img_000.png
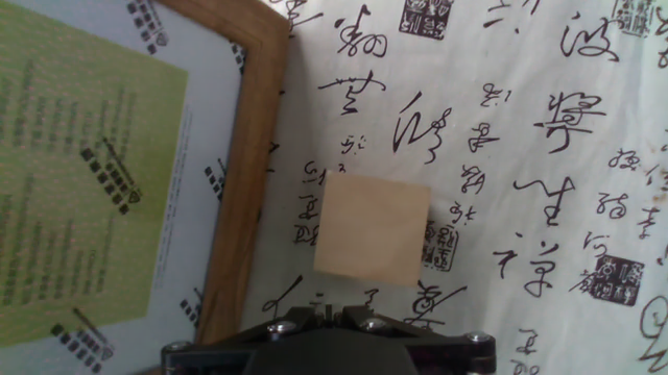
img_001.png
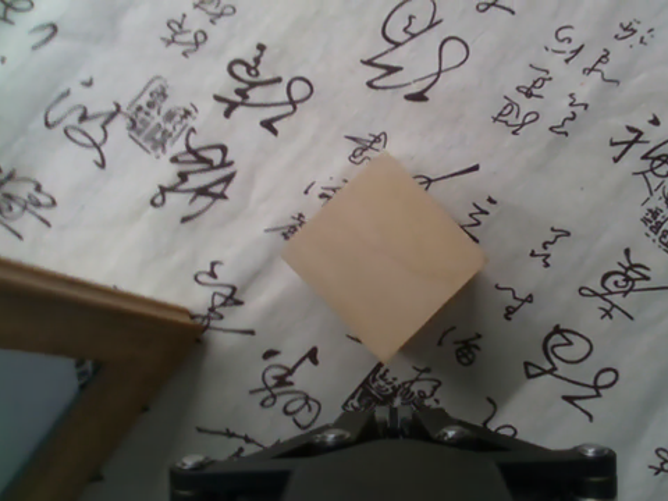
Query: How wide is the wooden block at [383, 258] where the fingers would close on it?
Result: 6.0 cm
